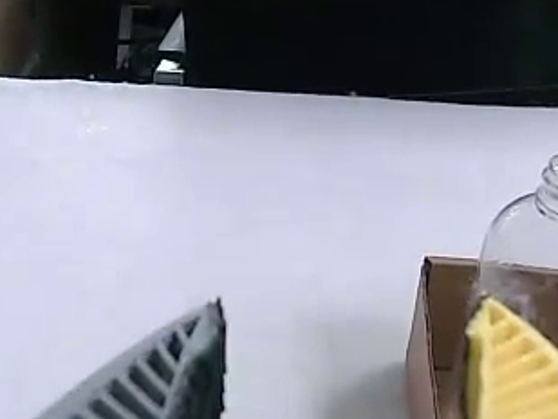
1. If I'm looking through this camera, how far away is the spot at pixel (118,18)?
199.3 centimetres
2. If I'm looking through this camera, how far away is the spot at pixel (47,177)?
41.7 centimetres
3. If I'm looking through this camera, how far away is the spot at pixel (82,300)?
34.6 centimetres
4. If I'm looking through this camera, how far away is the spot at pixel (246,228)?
38.9 centimetres
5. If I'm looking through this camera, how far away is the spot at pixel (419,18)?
64.7 centimetres
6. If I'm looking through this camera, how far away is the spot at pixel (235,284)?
35.7 centimetres
